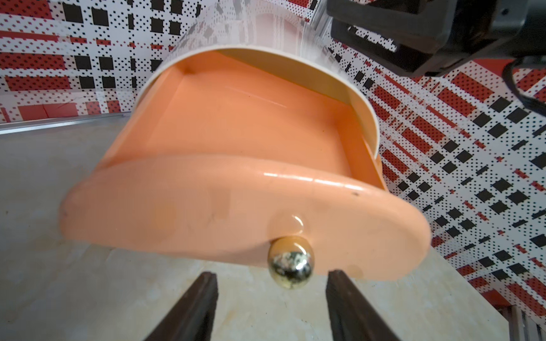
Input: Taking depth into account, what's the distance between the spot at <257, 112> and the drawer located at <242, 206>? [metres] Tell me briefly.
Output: Best guess: 0.132 m.
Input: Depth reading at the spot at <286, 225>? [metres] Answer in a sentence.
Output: That's 0.093 m.
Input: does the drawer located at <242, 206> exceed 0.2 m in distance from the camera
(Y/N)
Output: N
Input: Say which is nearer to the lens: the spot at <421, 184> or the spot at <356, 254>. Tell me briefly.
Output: The spot at <356, 254>, it seems.
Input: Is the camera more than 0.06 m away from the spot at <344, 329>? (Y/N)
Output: Y
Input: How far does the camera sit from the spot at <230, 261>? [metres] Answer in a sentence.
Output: That's 0.117 m.
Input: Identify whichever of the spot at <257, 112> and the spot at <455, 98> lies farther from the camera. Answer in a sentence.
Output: It's the spot at <455, 98>.
